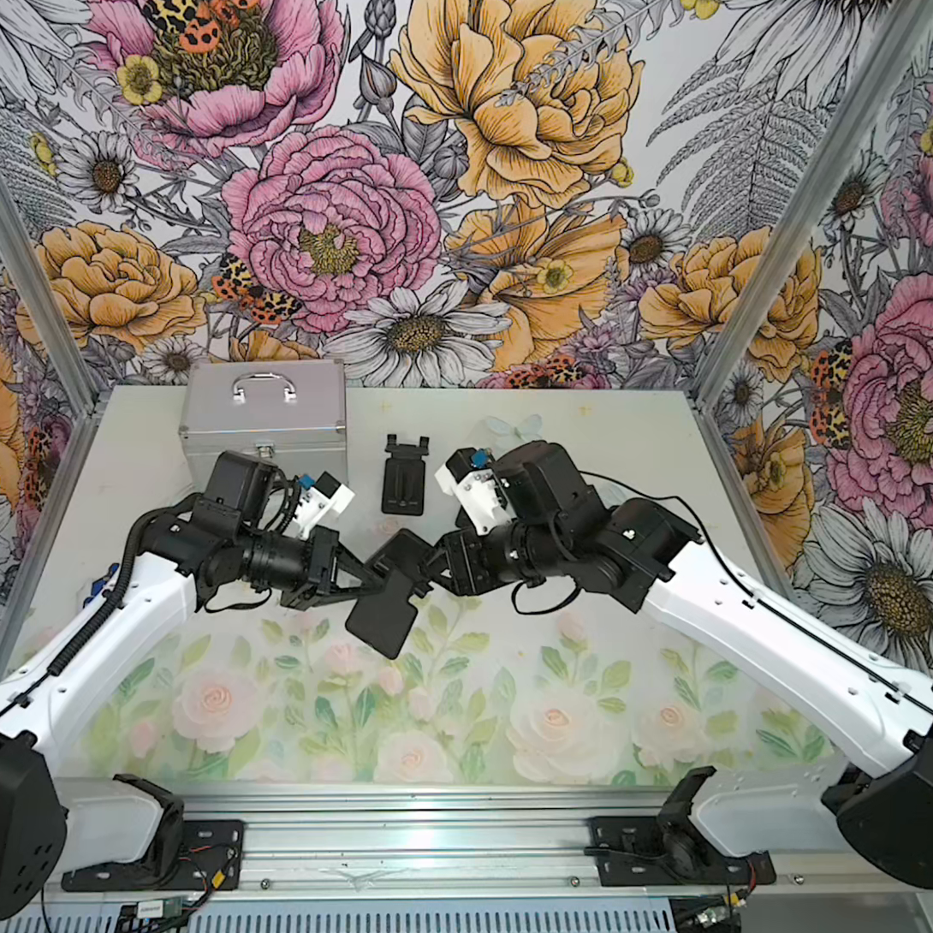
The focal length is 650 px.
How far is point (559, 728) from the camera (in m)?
0.857
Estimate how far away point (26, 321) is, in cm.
108.2
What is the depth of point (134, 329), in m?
1.162
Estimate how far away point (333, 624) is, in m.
0.944
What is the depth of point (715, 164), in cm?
94.5
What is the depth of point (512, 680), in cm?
88.9
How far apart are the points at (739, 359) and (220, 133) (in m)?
0.959
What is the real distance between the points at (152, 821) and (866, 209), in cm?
115.0
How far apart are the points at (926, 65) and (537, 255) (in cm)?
50.4
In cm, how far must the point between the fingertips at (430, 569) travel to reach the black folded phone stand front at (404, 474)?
30.3
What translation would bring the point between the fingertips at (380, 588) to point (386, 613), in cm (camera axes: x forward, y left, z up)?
0.1, -0.7, -2.8
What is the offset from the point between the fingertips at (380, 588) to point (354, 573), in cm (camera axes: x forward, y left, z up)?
-0.7, 2.9, 1.8
